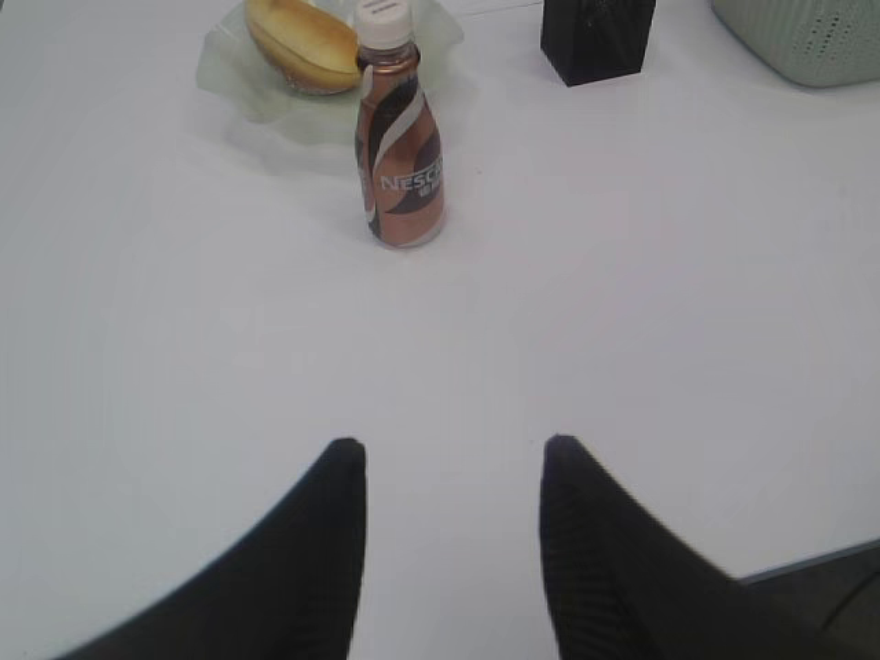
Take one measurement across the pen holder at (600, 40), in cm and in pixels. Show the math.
Actual span ≈ 9.4 cm
Opposite edges: (541, 43), (646, 43)
Apparent span = 646 − 541 = 105 px
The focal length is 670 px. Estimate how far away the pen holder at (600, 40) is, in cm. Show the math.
Distance from the camera = focal length × actual span ÷ apparent span = 670 × 9.4 ÷ 105 = 60.0 cm
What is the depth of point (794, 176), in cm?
51.0
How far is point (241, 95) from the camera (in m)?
0.562
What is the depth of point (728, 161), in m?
0.525
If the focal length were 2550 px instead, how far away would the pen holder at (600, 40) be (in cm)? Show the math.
Distance from the camera = focal length × actual span ÷ apparent span = 2550 × 9.4 ÷ 105 = 228.3 cm
